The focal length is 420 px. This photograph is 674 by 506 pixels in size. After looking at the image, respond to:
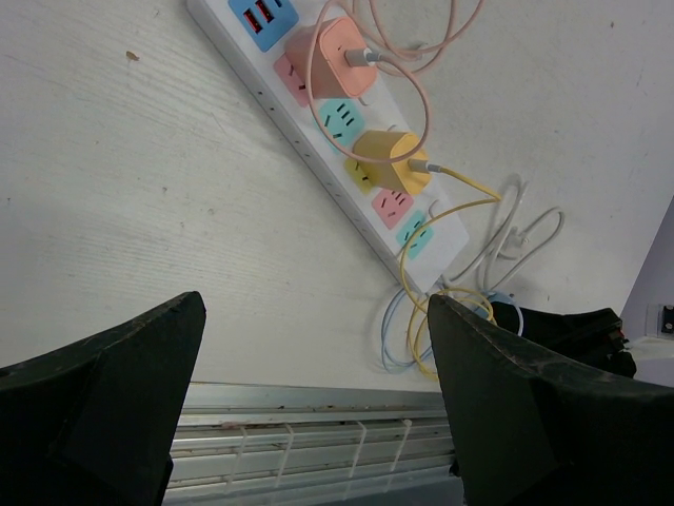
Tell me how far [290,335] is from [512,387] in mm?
293

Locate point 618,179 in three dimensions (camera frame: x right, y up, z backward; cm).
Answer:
(42.3, 11.3, -59.7)

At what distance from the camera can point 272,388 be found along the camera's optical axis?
373mm

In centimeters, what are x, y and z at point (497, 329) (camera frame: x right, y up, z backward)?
(4.3, -1.9, -10.5)

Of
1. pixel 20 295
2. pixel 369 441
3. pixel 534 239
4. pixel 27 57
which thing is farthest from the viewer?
pixel 534 239

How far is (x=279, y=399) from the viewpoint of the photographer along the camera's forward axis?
38.2 centimetres

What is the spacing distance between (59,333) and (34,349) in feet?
0.054

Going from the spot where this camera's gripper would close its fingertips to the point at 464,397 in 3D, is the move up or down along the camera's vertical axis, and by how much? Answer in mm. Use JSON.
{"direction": "down", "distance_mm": 21}

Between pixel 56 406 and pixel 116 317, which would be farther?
pixel 116 317

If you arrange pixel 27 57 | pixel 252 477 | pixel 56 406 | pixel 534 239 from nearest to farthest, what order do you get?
pixel 56 406
pixel 27 57
pixel 252 477
pixel 534 239

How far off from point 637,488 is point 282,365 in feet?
1.087

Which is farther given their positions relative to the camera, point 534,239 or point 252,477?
point 534,239

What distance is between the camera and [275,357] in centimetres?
36.0

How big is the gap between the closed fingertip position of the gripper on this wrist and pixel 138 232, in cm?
17.5

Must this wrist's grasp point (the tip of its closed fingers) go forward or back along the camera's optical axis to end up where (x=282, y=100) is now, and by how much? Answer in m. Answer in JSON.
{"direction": "forward", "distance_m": 0.118}

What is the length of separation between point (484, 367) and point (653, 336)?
0.415 metres

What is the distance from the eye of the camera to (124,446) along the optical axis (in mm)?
94

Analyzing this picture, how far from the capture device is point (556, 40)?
0.436m

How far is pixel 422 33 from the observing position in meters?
0.344

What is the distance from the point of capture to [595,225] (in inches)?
23.56

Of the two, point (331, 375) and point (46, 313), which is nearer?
point (46, 313)

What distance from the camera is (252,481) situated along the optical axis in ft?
1.282

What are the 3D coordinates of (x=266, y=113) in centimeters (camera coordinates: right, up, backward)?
(-4.4, 10.2, -29.4)

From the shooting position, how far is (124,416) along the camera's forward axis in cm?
9.4

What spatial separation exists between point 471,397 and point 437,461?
0.523 m

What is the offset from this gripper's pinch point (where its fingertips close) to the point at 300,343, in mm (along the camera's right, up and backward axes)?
(-20, -60, -222)

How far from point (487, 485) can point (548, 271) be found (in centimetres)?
54.0
